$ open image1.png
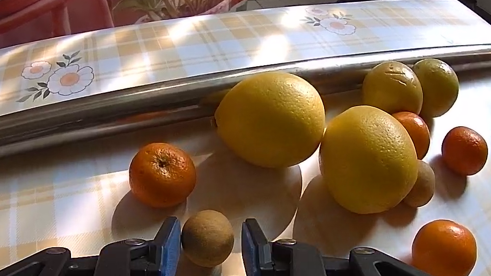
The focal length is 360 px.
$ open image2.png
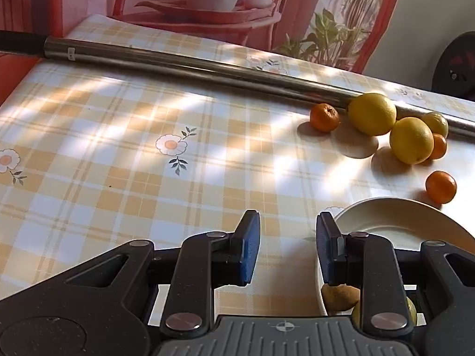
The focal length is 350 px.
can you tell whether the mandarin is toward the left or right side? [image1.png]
left
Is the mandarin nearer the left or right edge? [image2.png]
right
